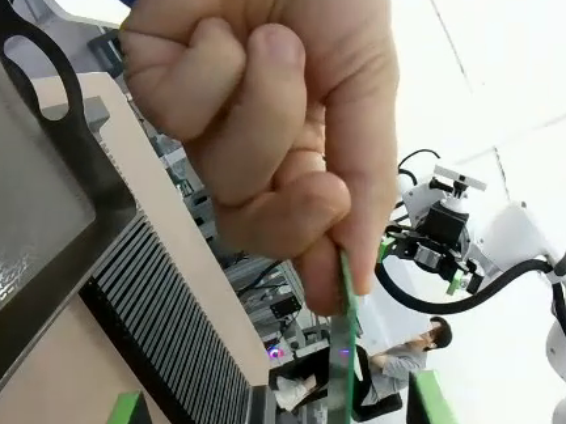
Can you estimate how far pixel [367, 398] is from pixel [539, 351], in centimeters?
166.7 centimeters.

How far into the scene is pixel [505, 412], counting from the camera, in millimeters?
3186 millimeters.

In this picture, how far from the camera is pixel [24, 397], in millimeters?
280 millimeters.

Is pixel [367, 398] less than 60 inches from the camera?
No.

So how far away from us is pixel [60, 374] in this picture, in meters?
0.329 meters.

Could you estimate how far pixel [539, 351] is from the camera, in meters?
3.526 meters.

